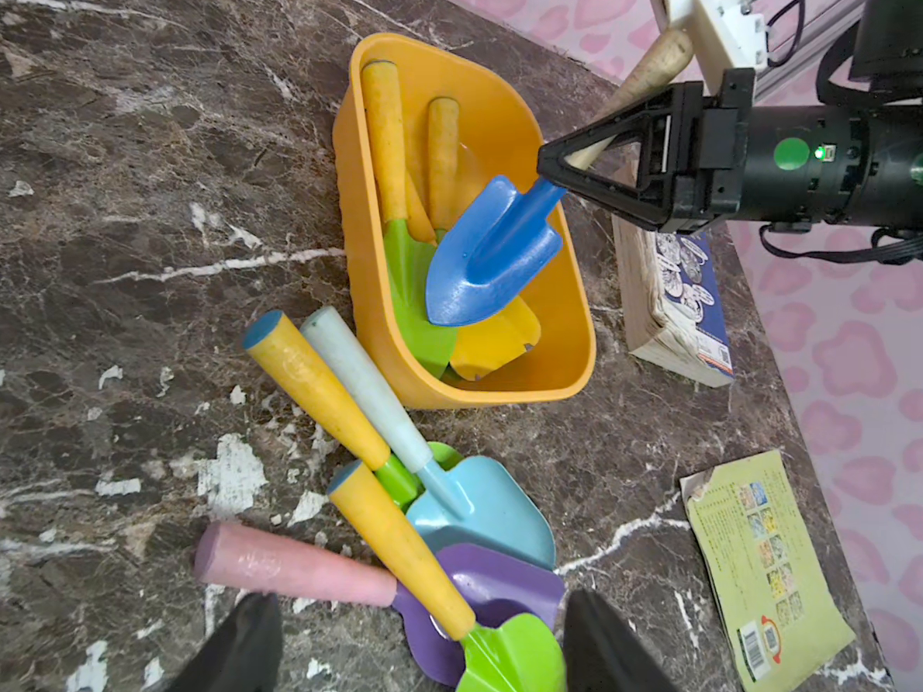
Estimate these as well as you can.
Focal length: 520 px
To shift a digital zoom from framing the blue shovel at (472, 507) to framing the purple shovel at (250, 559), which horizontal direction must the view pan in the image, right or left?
left
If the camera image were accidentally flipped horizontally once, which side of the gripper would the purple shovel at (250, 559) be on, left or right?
right
